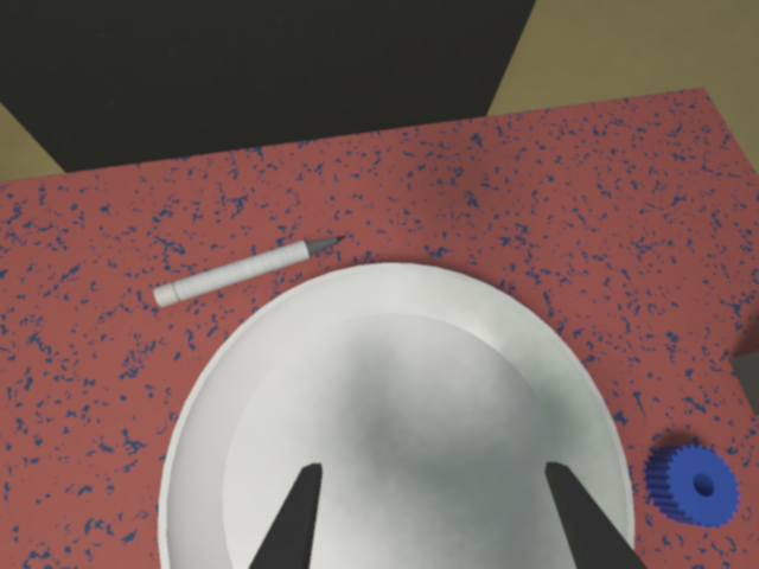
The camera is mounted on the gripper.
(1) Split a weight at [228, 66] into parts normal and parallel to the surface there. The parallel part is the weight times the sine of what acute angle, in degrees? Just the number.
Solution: 90
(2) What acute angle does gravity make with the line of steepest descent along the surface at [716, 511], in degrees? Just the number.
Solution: 90
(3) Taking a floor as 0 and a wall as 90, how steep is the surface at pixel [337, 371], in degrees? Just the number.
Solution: 0
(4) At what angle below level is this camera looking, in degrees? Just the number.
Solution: 68
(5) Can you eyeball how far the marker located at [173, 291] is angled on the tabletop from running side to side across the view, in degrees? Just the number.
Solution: 23
